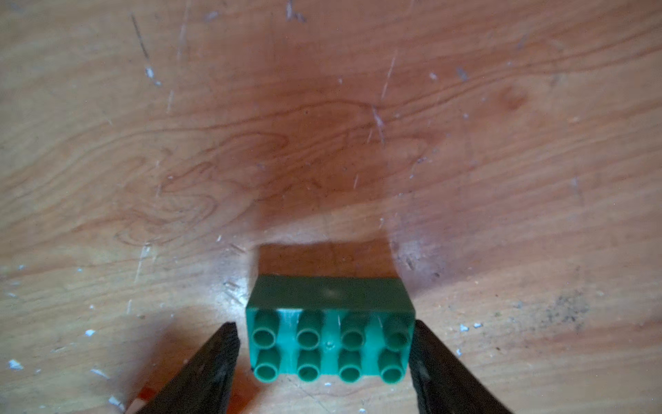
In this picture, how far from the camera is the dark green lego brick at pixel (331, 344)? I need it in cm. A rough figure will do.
9 centimetres
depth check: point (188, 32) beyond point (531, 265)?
nope
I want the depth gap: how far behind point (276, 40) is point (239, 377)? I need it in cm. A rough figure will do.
5 centimetres
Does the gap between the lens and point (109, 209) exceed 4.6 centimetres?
yep
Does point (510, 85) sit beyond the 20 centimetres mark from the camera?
nope
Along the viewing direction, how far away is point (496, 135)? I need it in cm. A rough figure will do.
9 centimetres
